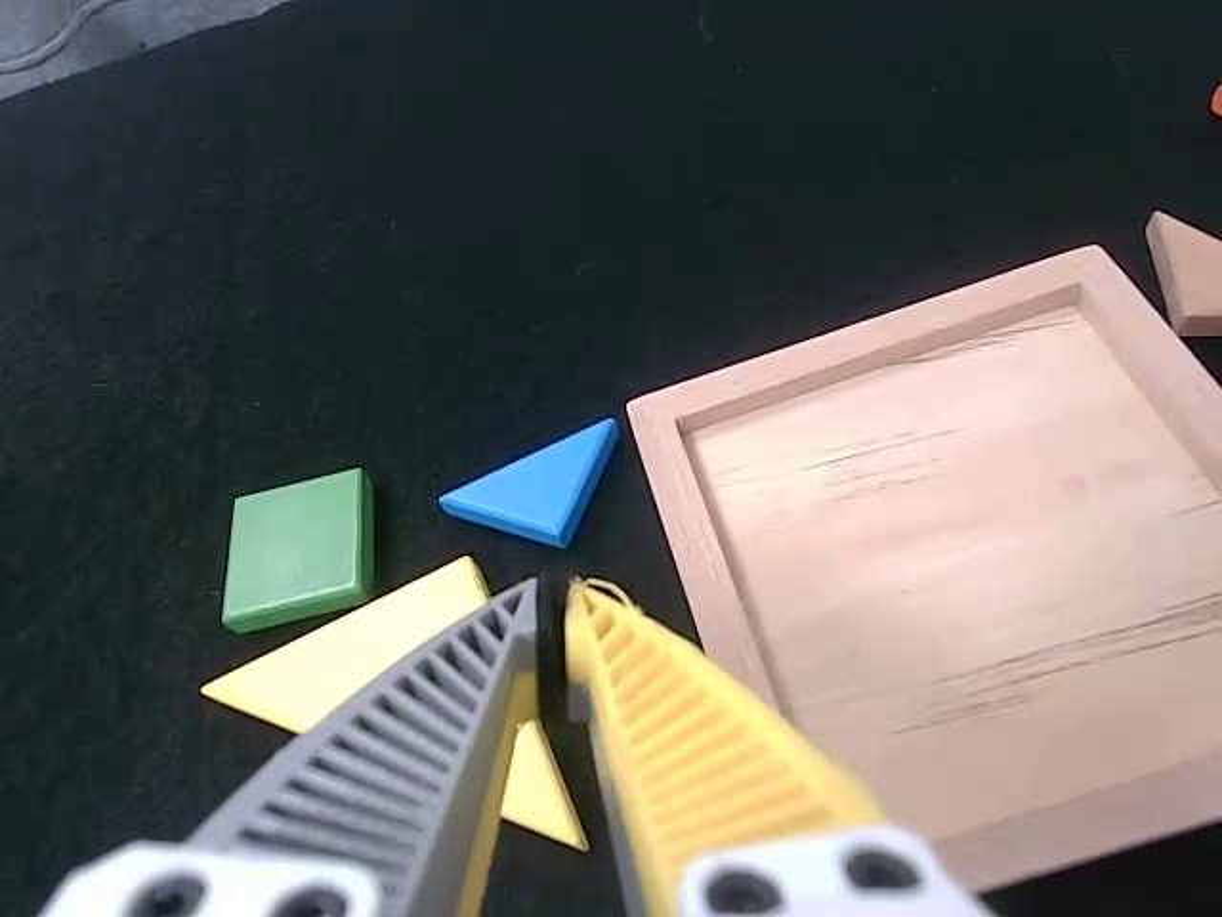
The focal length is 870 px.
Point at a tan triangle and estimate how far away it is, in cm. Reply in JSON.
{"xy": [1194, 274], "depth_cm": 18.8}
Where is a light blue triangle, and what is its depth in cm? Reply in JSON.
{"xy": [539, 490], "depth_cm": 20.1}
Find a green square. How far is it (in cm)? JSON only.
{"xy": [298, 547], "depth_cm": 20.4}
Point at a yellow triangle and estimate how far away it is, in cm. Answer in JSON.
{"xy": [354, 660], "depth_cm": 18.6}
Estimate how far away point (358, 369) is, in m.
0.242
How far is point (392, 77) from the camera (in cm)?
31.2
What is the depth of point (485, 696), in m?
0.105
